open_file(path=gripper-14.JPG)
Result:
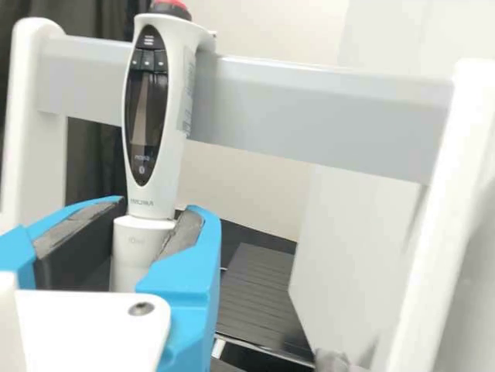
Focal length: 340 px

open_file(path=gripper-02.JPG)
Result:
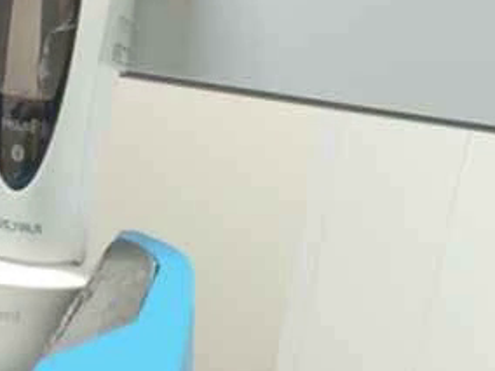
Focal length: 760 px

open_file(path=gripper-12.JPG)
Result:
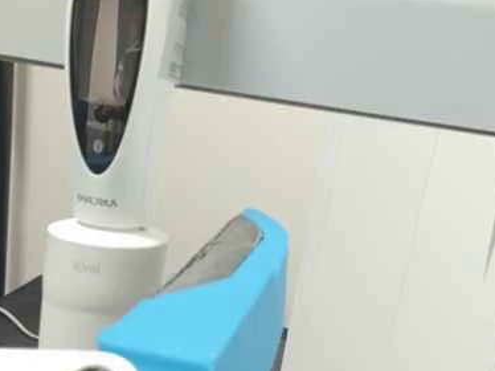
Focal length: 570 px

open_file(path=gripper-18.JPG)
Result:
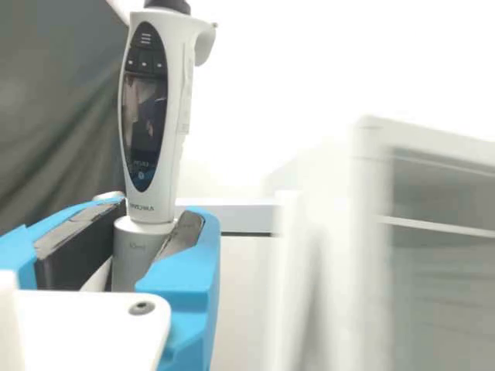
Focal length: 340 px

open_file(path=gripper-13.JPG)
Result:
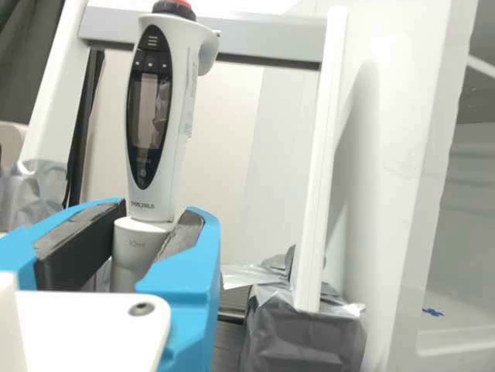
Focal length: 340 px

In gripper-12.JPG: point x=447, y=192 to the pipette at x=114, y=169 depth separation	11.6cm
